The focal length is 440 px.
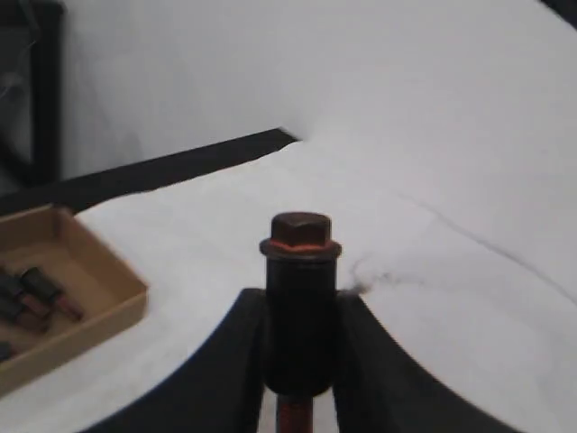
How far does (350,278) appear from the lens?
1.847 feet

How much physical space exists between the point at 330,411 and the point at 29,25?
1.14 m

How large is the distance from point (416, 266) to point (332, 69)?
1.099 ft

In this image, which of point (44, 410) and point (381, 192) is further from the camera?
point (381, 192)

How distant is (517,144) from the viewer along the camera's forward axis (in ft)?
1.95

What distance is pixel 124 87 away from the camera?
1067 millimetres

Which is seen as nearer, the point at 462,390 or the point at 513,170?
the point at 462,390

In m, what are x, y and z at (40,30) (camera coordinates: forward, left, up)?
(1.118, 0.619, 0.415)

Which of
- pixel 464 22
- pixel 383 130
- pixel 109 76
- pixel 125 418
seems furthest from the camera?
pixel 109 76

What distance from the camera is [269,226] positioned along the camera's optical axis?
60.1 cm

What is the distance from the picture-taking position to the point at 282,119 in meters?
0.82

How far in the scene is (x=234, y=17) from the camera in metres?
0.80

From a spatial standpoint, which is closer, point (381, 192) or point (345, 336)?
point (345, 336)

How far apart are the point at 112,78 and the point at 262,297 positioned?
110.8cm

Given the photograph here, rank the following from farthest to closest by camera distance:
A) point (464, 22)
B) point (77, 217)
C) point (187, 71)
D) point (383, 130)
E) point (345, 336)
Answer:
point (187, 71) → point (383, 130) → point (464, 22) → point (77, 217) → point (345, 336)

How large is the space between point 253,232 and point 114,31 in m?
0.69

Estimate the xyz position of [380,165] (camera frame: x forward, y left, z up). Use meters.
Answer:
(0.732, -0.149, 0.052)

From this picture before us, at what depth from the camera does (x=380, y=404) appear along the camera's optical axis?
68mm

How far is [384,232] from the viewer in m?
0.67

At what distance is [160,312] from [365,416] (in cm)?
39.4

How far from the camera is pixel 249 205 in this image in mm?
631

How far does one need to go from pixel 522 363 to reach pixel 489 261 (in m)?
0.17

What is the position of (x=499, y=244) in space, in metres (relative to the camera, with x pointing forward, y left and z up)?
(0.657, -0.309, -0.070)
